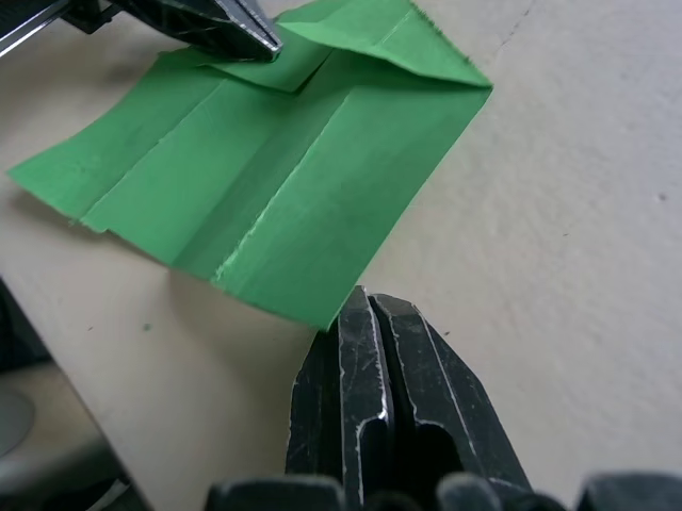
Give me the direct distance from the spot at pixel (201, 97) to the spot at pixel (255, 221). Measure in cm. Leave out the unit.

7.6

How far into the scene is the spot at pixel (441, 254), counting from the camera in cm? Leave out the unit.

11.2

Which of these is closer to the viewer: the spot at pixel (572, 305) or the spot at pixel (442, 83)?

spot at pixel (572, 305)

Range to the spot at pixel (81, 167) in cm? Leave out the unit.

15.7

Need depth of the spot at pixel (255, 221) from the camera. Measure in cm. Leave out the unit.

11.5

